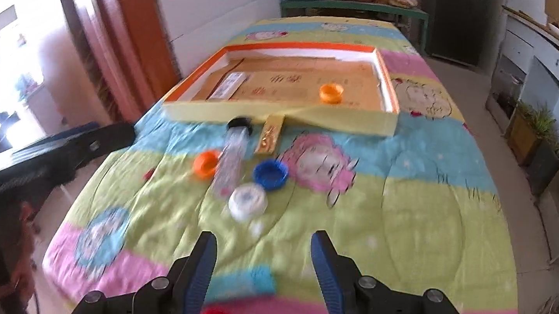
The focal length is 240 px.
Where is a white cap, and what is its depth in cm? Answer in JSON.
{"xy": [248, 200], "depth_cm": 19.6}
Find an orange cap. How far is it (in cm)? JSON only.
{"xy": [205, 165], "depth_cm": 24.6}
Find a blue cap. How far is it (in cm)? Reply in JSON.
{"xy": [269, 174], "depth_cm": 22.5}
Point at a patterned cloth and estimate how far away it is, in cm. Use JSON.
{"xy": [424, 214], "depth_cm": 17.3}
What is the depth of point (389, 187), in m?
0.199
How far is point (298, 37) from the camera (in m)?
0.530
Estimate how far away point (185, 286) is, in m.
0.075
